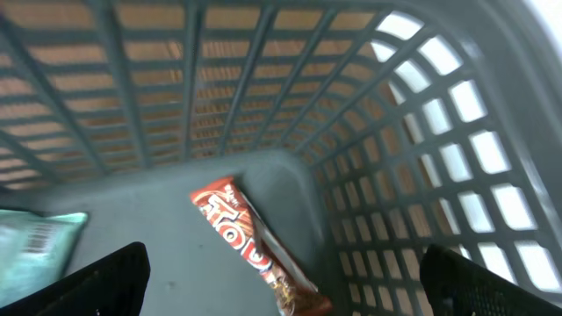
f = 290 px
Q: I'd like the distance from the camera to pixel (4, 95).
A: 14.2 centimetres
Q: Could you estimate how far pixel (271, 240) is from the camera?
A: 31.6 centimetres
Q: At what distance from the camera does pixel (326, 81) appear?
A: 22.3 centimetres
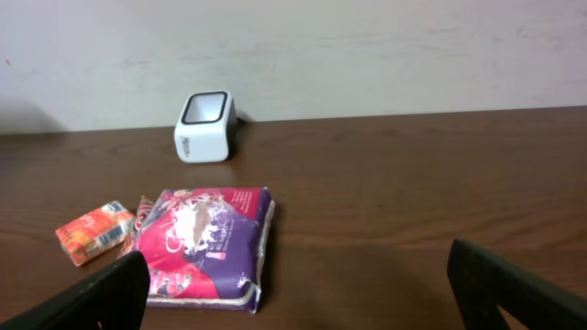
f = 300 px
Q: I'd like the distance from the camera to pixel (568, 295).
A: 6.1 centimetres
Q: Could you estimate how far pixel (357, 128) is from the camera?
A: 54.5 centimetres
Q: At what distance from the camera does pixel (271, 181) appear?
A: 43.0 centimetres
